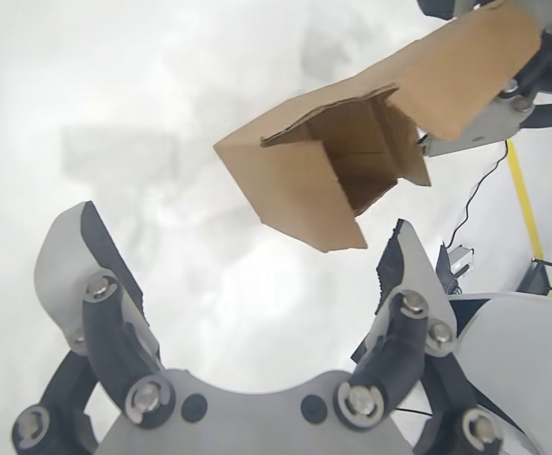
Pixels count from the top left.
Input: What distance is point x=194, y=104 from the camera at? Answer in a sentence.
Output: From where the picture was taken, point x=194, y=104 is about 18.9 cm away.
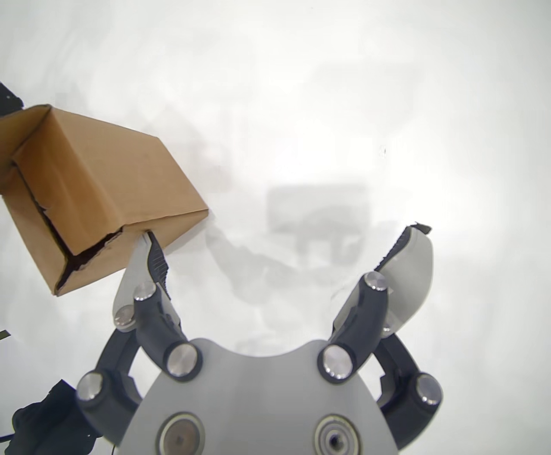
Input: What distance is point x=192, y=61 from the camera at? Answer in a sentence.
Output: From where the picture was taken, point x=192, y=61 is about 15.6 cm away.
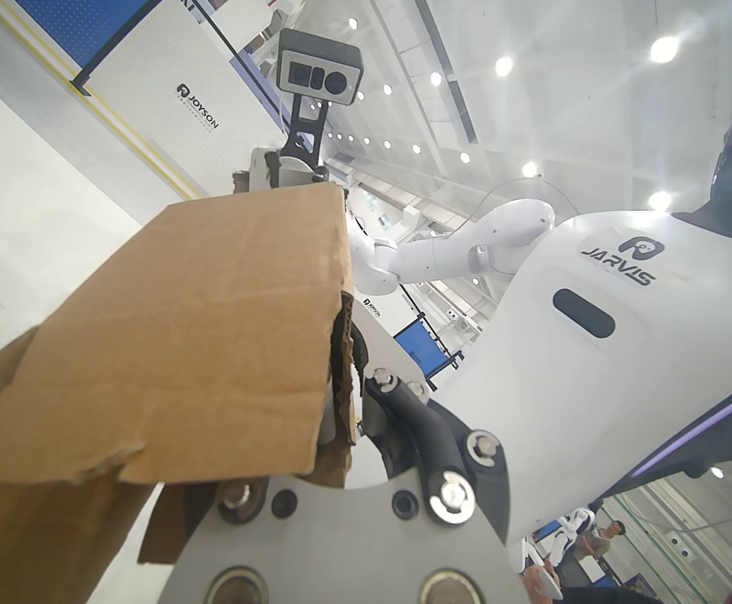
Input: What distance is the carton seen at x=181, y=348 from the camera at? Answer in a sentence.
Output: From where the picture was taken, the carton seen at x=181, y=348 is about 6.2 cm away.
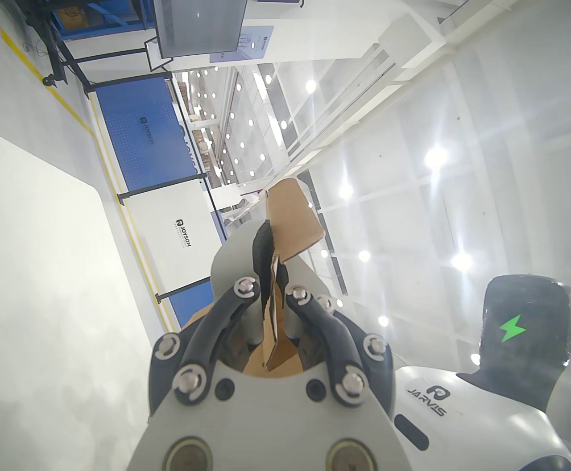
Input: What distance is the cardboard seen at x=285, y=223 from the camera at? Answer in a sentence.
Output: From where the picture was taken, the cardboard seen at x=285, y=223 is about 12.5 cm away.
